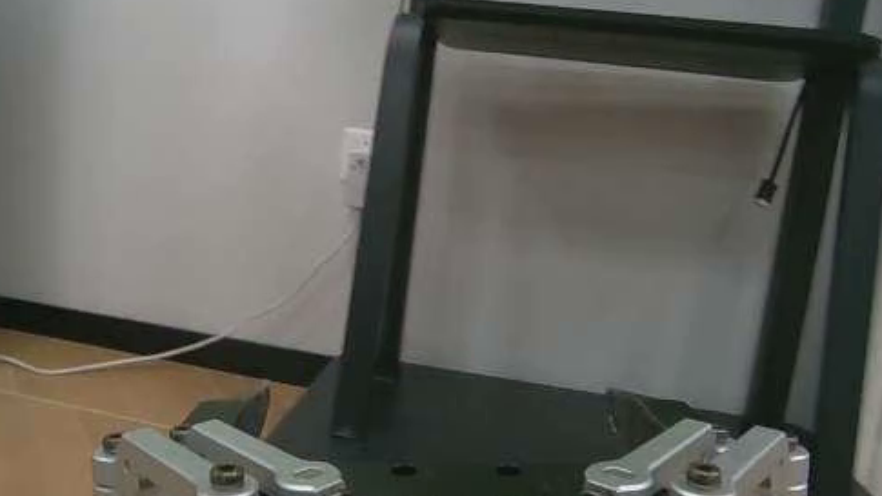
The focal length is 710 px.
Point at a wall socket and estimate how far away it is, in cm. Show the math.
Location: (353, 151)
Edge pixels: (350, 205), (358, 128)
Span in pixels = √((358 − 350)² + (205 − 128)²) = 77 px
Physical span ≈ 12.3 cm
Depth = focal length × physical span ÷ span in pixels = 710 × 12.3 ÷ 77 = 113.4 cm
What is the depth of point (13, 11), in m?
1.218
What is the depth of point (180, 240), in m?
1.211
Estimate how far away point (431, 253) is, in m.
1.121
